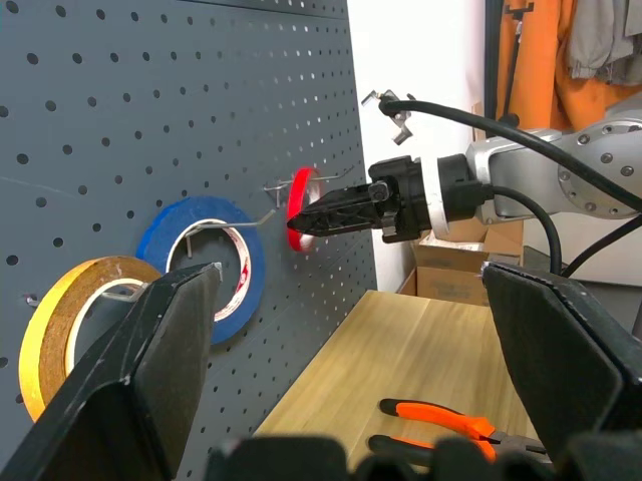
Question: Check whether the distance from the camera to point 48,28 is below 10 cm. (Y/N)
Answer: N

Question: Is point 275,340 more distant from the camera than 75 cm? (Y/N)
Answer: N

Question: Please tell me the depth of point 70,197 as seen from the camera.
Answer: 22.6 cm

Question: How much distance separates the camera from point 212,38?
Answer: 30.9 cm

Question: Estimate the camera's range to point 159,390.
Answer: 6.6 cm

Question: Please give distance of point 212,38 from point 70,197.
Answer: 17.0 cm

